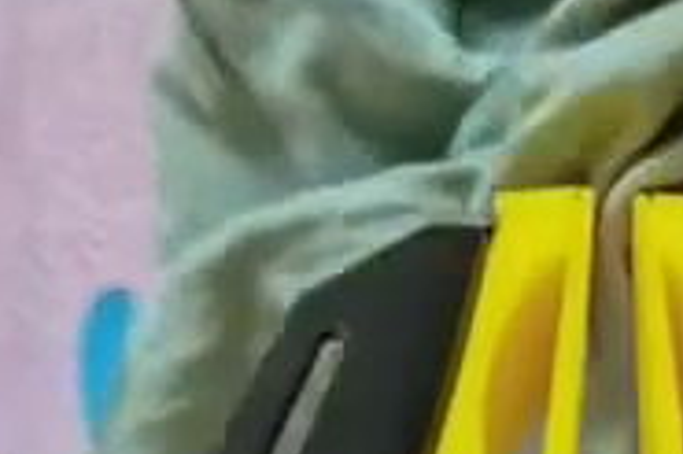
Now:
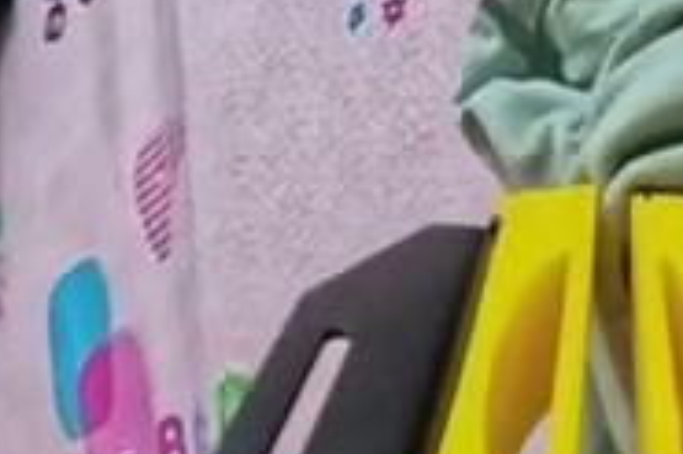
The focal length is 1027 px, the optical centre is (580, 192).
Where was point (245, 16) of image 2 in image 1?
out of view
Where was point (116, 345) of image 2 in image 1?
out of view
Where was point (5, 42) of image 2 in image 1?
out of view
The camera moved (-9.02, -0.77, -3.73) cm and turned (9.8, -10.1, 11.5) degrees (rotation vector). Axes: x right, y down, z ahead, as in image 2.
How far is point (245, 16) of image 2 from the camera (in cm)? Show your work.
In image 1: out of view, so can't triangulate
Estimated depth ≈ 70.8 cm
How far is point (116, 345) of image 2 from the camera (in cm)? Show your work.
In image 1: out of view, so can't triangulate
Estimated depth ≈ 83.9 cm
